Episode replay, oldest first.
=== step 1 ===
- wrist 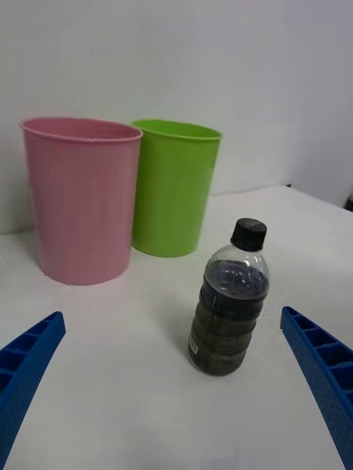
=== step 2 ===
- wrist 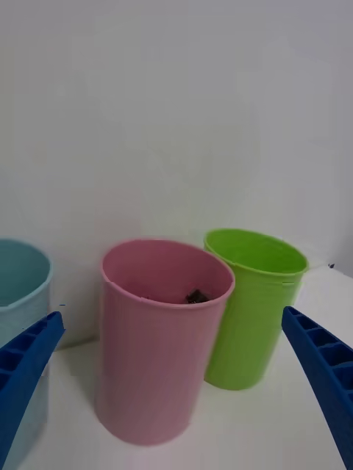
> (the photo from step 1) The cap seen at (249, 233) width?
Just about 1.2 inches.
